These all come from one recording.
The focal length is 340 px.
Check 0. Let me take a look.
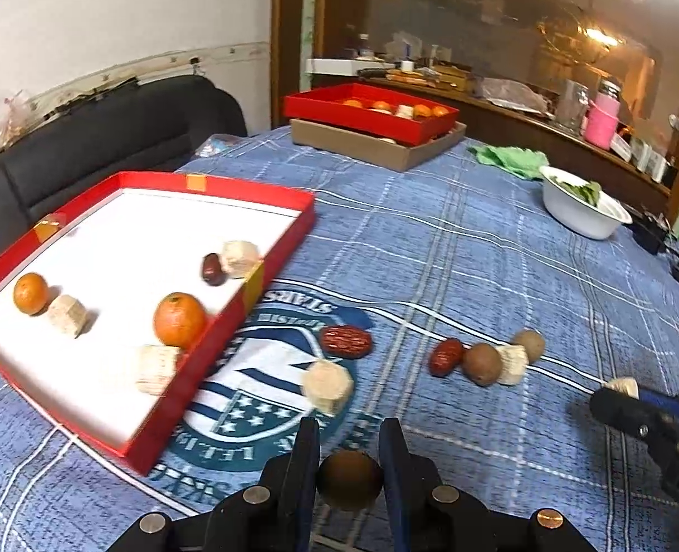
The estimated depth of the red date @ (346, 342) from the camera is 191mm.
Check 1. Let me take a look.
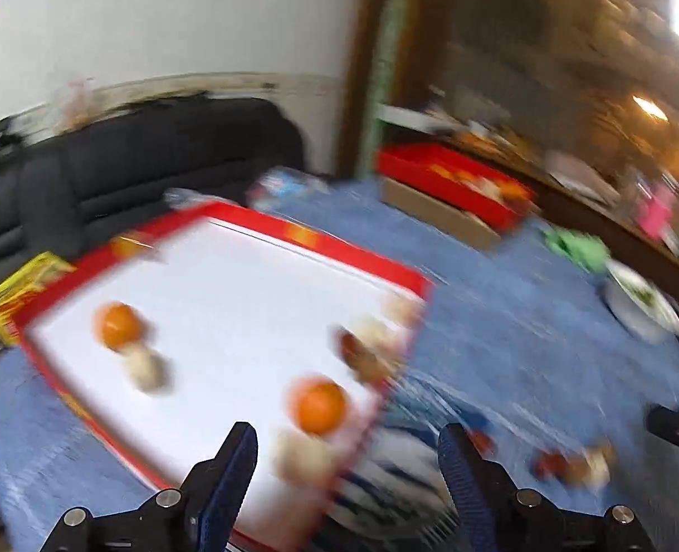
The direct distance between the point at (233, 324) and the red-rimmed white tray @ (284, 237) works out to 137mm.
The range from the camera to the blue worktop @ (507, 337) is 299mm.
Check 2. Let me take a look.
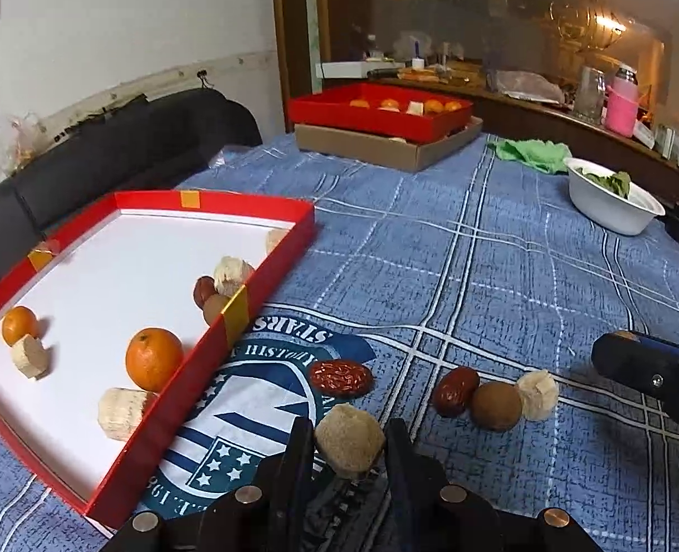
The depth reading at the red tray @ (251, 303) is 205mm.
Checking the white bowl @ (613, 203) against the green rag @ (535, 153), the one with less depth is the white bowl.
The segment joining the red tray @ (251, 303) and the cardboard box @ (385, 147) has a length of 307mm.
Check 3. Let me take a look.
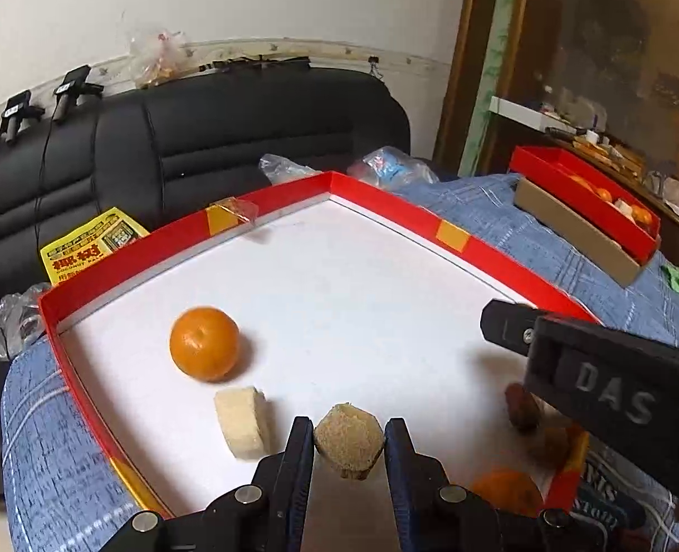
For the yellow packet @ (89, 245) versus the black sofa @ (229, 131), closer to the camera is the yellow packet.
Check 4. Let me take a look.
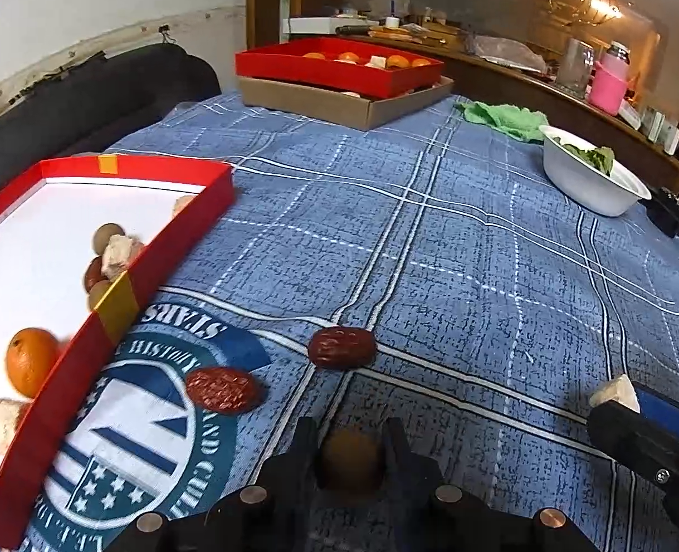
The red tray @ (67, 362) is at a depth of 110mm.
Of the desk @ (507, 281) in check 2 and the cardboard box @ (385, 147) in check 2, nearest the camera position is the desk.
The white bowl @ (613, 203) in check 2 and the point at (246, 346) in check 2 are 396mm apart.
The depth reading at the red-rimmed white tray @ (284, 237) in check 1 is 360mm.
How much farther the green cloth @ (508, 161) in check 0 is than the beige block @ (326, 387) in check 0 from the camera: 377mm.
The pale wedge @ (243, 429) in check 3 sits 108mm from the camera.
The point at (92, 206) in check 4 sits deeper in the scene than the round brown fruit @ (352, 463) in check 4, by 134mm.
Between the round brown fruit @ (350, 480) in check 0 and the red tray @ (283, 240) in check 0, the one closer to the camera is the round brown fruit.
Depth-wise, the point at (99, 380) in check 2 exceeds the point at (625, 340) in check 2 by 59mm.
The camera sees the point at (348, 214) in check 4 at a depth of 231mm.
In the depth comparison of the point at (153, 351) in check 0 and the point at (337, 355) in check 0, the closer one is the point at (153, 351) in check 0.
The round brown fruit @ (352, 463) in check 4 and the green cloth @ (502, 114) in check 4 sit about 527mm from each other.
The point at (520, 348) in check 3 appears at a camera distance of 115mm.
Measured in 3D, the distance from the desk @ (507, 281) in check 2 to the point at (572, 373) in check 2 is 88mm.
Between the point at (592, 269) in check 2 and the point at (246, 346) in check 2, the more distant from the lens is the point at (592, 269) in check 2.
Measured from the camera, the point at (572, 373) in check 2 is 164mm away.
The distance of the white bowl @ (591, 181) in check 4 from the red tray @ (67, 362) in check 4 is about 421mm.
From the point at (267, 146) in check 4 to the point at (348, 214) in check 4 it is 134mm.
